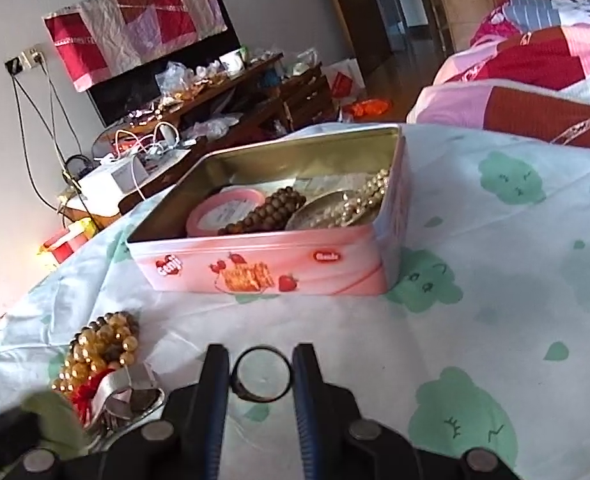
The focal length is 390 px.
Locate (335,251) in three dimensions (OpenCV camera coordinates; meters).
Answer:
(0.023, 0.006, 0.218)

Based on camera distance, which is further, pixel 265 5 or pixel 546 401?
pixel 265 5

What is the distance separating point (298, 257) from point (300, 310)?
0.03 meters

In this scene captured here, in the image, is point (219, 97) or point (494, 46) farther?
point (219, 97)

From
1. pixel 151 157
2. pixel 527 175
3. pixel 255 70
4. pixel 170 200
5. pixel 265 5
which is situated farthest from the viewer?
pixel 265 5

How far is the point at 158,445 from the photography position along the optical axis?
6.9cm

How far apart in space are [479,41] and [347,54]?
2242 mm

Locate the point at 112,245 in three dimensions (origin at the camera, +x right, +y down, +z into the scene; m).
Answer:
(-0.191, 0.005, 0.381)

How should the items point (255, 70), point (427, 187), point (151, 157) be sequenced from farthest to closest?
point (255, 70) > point (151, 157) > point (427, 187)

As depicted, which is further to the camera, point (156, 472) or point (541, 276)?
point (541, 276)

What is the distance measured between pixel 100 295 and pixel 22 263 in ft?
4.35

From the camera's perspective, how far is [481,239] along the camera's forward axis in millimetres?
231

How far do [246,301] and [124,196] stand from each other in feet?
3.40

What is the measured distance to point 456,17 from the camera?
8.090 ft

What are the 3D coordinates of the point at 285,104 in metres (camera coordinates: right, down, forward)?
(-0.037, -0.648, 1.806)

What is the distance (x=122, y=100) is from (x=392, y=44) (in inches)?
121.69

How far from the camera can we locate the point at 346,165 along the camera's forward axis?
0.35 meters

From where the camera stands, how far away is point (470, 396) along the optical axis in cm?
15.1

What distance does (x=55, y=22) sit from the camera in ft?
3.60

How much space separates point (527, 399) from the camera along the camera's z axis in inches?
5.42

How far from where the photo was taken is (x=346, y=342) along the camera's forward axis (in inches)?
8.05

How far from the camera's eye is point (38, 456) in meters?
0.06

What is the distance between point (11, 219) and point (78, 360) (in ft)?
4.56
